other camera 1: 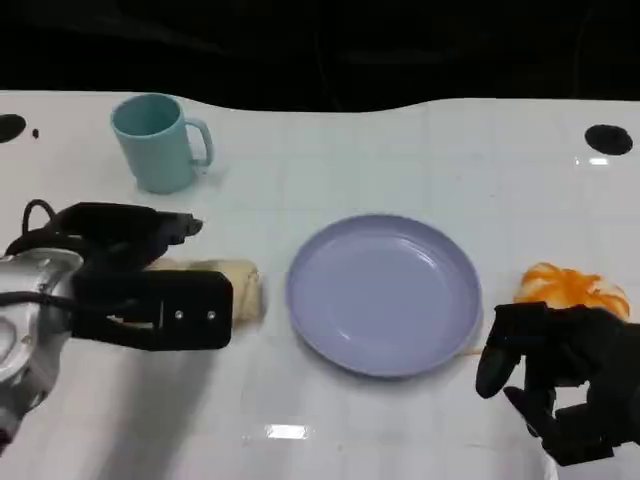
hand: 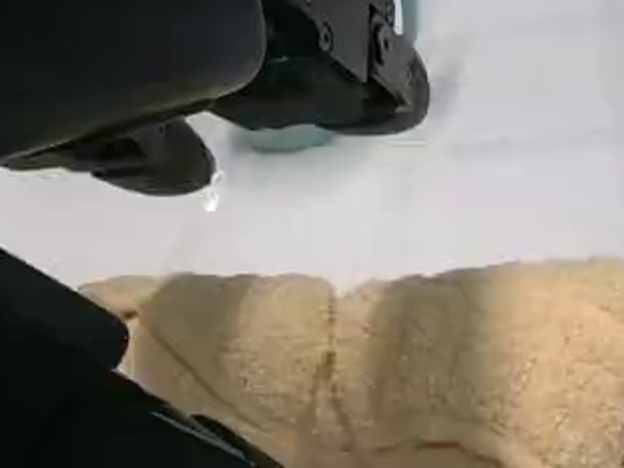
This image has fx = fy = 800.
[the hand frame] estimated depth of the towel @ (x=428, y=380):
179 millimetres
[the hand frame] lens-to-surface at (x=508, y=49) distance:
379 millimetres
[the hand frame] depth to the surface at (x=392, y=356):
186 millimetres
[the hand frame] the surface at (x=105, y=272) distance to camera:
341 millimetres
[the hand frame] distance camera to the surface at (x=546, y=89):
346 millimetres
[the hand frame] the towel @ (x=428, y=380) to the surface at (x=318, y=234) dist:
144 millimetres
